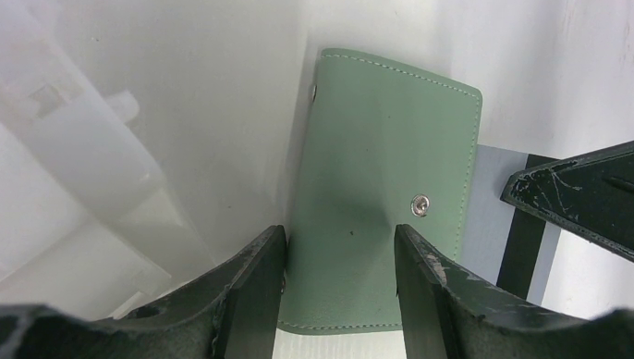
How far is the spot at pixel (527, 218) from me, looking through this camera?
16.1 centimeters
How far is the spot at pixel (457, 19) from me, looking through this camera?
18.9 centimeters
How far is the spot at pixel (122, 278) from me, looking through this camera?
12.6 centimeters
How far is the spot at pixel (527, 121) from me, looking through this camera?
22.9 centimeters
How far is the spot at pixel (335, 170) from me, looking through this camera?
14.4 centimeters
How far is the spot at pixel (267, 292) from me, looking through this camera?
11.3 centimeters
